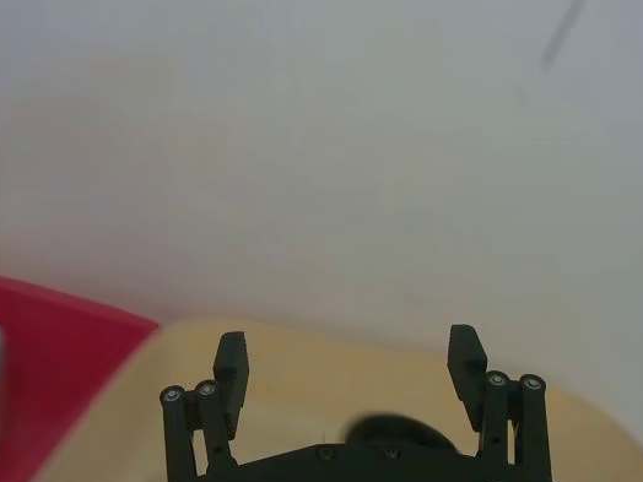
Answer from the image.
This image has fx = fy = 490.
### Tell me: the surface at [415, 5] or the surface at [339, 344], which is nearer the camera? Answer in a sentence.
The surface at [415, 5] is closer to the camera.

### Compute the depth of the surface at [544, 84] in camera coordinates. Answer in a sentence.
The camera is 13 inches from the surface at [544, 84].

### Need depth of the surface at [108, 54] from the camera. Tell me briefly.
Roughly 14 inches.

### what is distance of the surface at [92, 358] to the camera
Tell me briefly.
Roughly 15 inches.

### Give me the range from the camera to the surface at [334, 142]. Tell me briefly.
Close to 14 inches.

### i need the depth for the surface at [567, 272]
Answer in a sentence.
It's roughly 15 inches from the lens.

